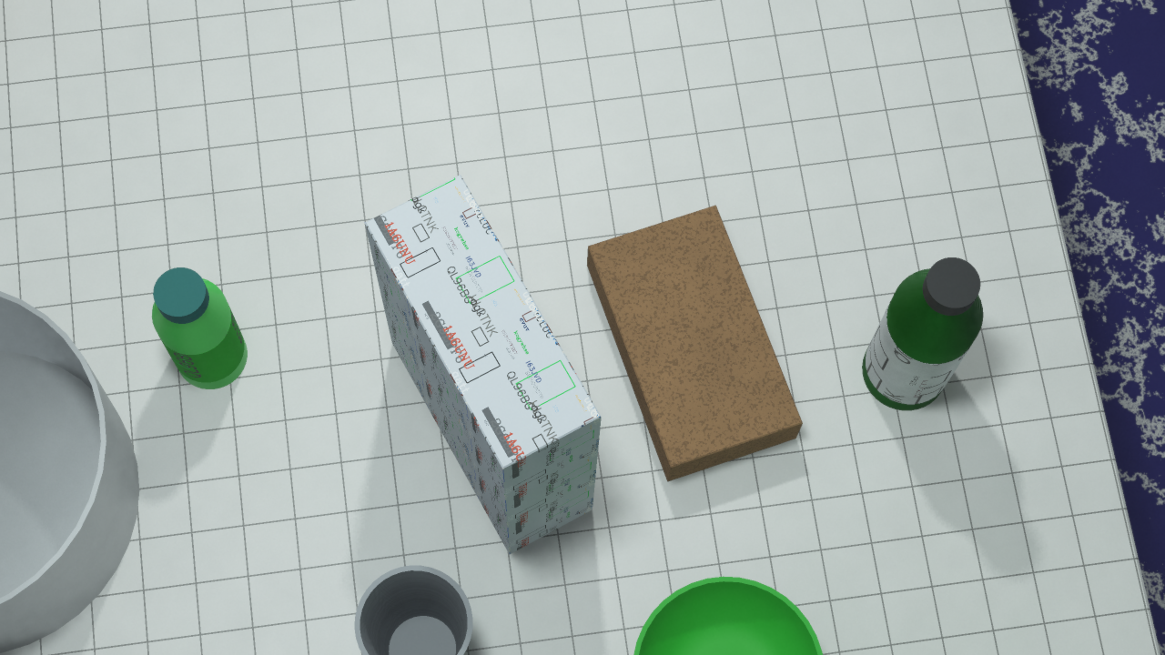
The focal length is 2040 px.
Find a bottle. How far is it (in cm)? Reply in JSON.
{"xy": [924, 335], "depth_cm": 115.9}
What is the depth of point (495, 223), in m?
1.312
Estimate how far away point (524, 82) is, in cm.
134.4
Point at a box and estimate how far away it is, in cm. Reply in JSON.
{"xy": [486, 363], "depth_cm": 106.3}
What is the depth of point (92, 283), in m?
1.294
